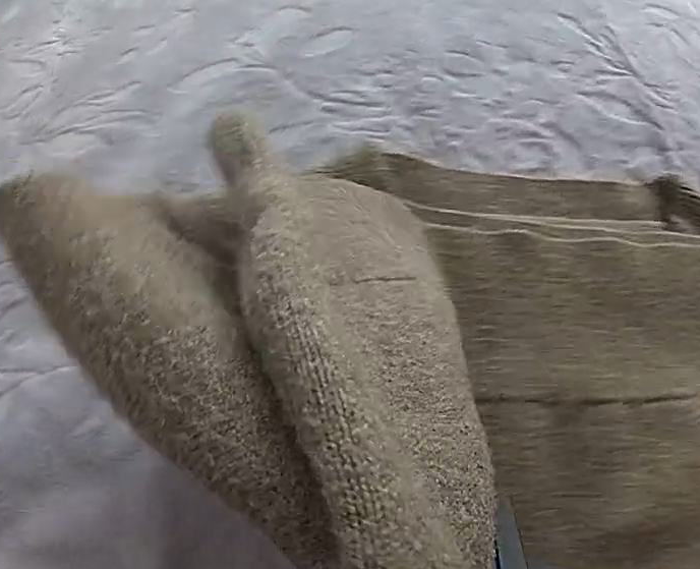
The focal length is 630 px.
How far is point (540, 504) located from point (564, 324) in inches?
2.70

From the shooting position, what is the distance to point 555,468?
0.19m

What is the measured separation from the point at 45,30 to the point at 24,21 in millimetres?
24

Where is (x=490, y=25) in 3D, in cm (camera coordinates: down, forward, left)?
(-14.1, 31.6, -7.2)

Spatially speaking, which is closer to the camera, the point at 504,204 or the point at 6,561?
the point at 6,561

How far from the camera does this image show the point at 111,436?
8.31 inches

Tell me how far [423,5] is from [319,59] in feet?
0.23

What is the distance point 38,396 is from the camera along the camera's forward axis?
0.724 ft

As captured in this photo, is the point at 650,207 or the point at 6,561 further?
the point at 650,207

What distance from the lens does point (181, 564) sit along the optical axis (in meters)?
0.18

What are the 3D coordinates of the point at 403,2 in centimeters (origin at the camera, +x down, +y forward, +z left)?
(-15.8, 32.9, -2.6)

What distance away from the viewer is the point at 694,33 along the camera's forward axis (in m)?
0.33

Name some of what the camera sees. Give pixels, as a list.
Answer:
- brown garment [347, 392]

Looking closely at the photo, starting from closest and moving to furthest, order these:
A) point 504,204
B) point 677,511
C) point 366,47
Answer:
1. point 677,511
2. point 504,204
3. point 366,47

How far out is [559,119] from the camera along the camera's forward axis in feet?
0.93

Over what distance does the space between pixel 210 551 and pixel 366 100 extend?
0.21 m

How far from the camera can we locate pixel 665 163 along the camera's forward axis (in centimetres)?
27.4

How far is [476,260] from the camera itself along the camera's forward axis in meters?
0.24
